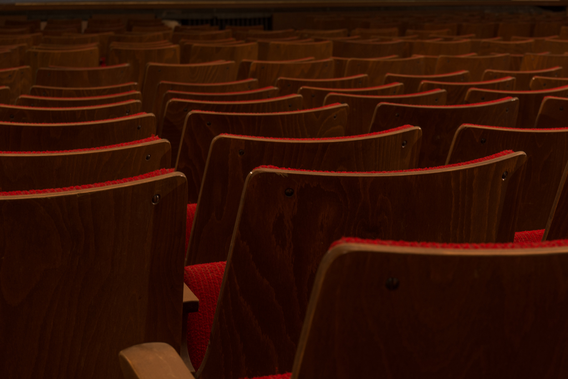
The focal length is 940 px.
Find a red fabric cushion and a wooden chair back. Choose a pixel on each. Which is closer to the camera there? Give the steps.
Red fabric cushion: pixel (207, 306), depth ≈ 199.4 cm
Wooden chair back: pixel (444, 123), depth ≈ 285.6 cm
Compare the depths: 199.4 < 285.6
Closer: red fabric cushion
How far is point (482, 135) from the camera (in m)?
2.296
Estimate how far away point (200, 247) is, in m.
2.182
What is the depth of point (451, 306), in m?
1.307
